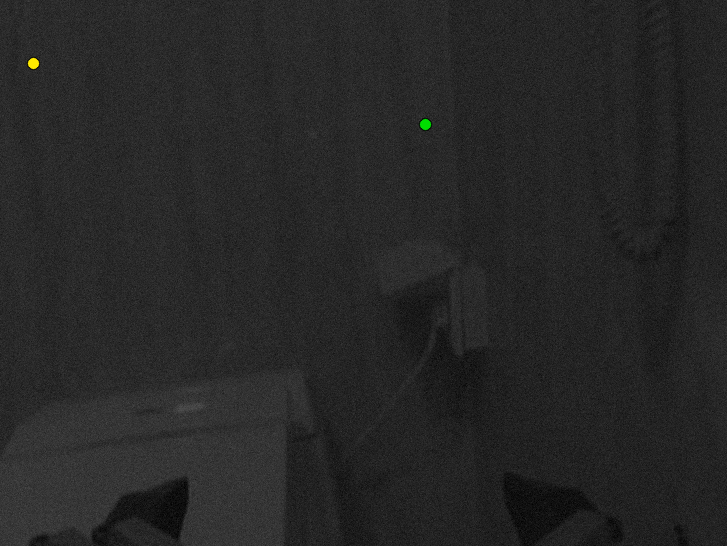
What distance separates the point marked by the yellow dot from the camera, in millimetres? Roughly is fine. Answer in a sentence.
I'd say 961 mm.
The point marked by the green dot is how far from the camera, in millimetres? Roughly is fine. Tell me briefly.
1015 mm, roughly.
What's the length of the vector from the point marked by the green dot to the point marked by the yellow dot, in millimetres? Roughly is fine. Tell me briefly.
Somewhere around 597 mm.
